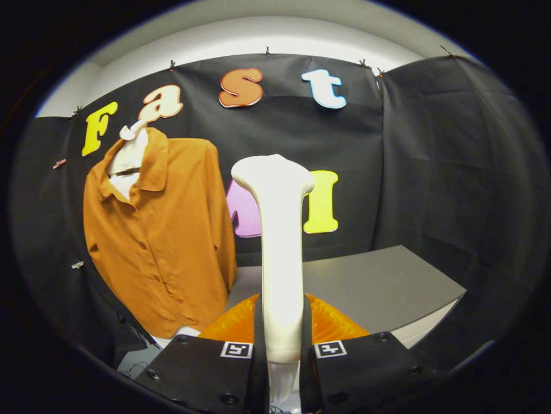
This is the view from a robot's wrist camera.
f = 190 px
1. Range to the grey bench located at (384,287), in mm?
340 mm
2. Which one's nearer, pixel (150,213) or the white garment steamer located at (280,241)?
The white garment steamer located at (280,241)
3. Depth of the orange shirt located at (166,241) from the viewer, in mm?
355 mm
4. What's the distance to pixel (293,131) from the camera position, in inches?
30.3 in
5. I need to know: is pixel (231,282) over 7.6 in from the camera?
Yes
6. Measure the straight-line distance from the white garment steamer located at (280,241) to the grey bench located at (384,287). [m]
0.376 m
